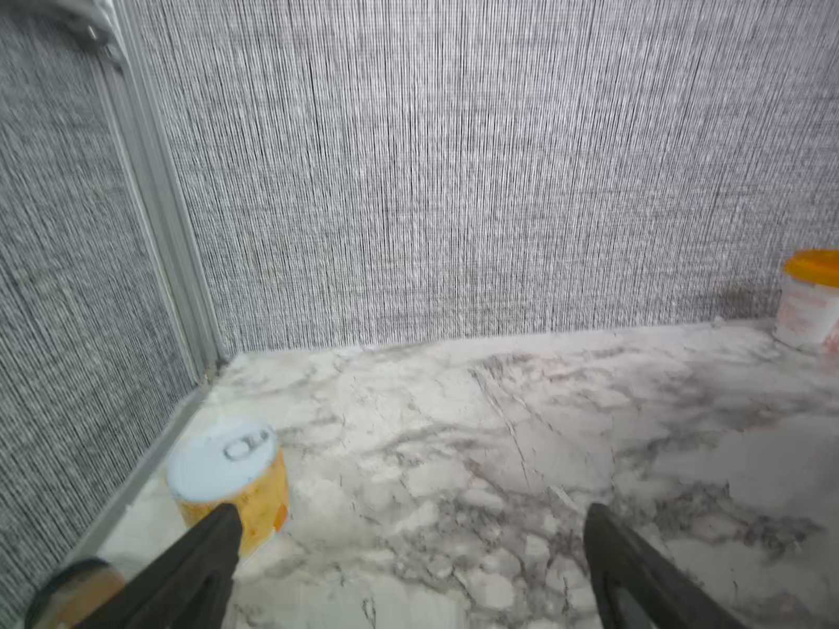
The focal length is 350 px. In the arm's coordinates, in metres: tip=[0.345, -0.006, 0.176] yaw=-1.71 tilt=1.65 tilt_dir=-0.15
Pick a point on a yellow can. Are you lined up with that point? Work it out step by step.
Yellow can: at (229, 479)
Going straight down, the gripper lands: below the image
Offset right in the image ≈ -0.121 m
Offset up in the image ≈ 0.112 m
Image right, in the arm's axes = (cos(yaw), sin(yaw)) = (cos(-1.71), sin(-1.71)) = (-0.139, -0.990)
Image up, in the arm's axes = (-sin(yaw), cos(yaw)) = (0.990, -0.139)
Move = offset right · image right + offset up · image up = -0.121 · (-0.139, -0.990) + 0.112 · (0.990, -0.139) = (0.128, 0.104) m
Target = tip + move = (0.345, -0.006) + (0.128, 0.104) = (0.473, 0.098) m
Length of the move = √(0.128² + 0.104²) = 0.165 m
Lined up (within 0.02 m)? 0.165 ≥ 0.02, so no
